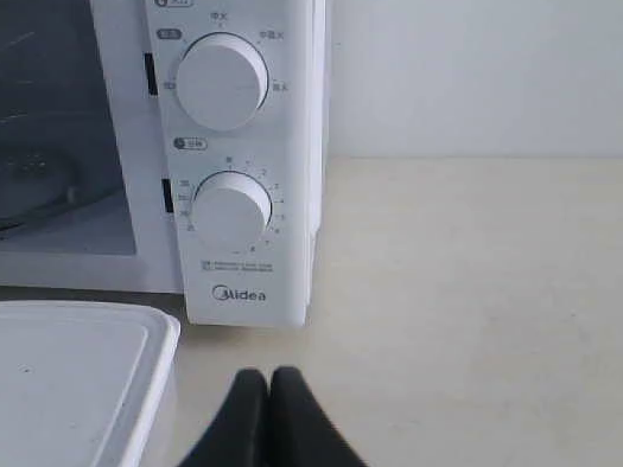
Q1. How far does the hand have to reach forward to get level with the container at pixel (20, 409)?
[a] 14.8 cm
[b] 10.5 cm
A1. [a] 14.8 cm

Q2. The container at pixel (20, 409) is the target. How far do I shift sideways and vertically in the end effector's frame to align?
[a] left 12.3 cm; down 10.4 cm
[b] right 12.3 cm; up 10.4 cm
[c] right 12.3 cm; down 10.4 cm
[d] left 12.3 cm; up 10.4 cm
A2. [a] left 12.3 cm; down 10.4 cm

